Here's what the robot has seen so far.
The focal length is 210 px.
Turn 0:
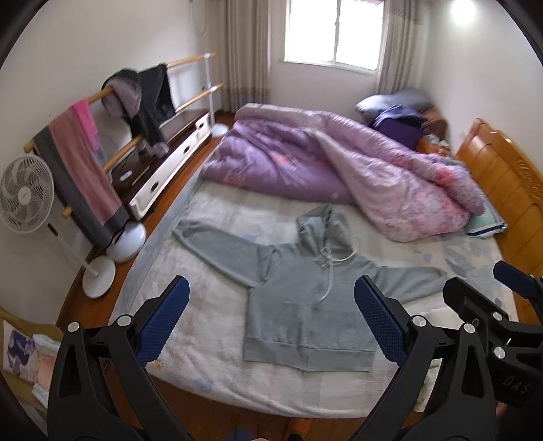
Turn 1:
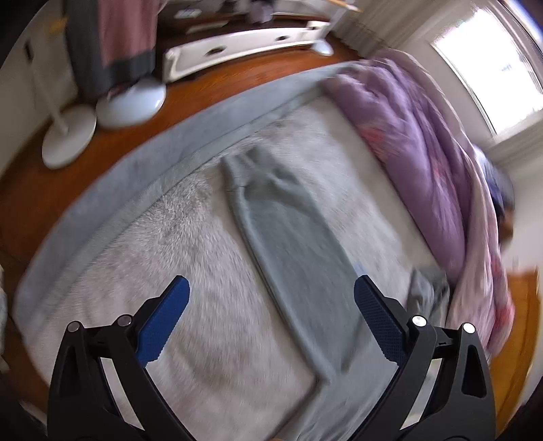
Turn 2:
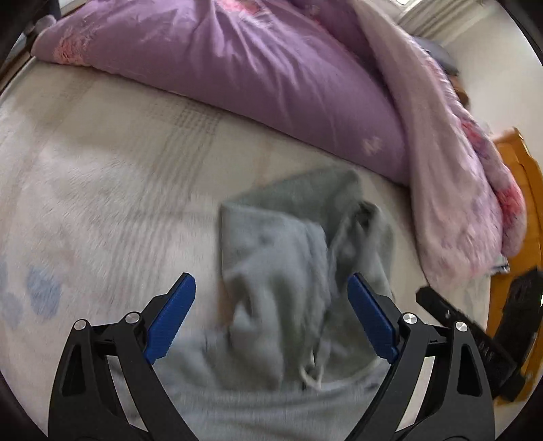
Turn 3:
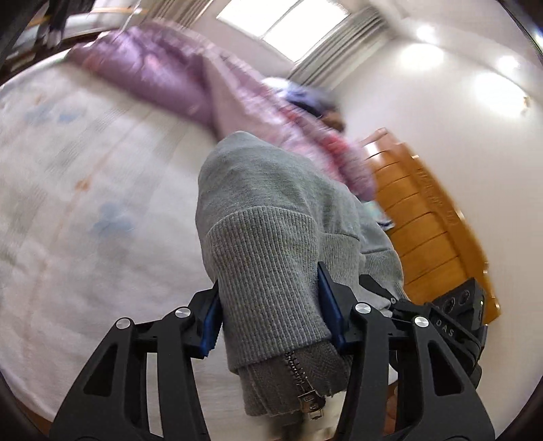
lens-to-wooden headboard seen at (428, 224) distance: 104.2 cm.
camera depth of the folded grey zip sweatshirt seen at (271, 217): 10.6 cm.
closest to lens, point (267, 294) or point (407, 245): Point (267, 294).
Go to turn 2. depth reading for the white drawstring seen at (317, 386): 18.9 cm.
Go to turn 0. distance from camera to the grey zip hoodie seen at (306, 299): 66.5 cm.
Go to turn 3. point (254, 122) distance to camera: 69.5 cm.
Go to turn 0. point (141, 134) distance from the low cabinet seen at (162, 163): 37.2 cm.
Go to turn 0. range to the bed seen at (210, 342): 55.2 cm.
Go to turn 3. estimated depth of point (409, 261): 104.5 cm.
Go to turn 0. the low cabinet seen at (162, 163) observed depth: 159.9 cm.
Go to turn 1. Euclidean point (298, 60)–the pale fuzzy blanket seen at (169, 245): 177.1 cm.
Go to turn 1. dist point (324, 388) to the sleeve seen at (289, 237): 28.5 cm.
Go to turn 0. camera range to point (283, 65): 245.3 cm.
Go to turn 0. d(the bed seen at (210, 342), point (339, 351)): 40.8 cm.
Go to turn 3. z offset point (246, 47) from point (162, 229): 178.1 cm.
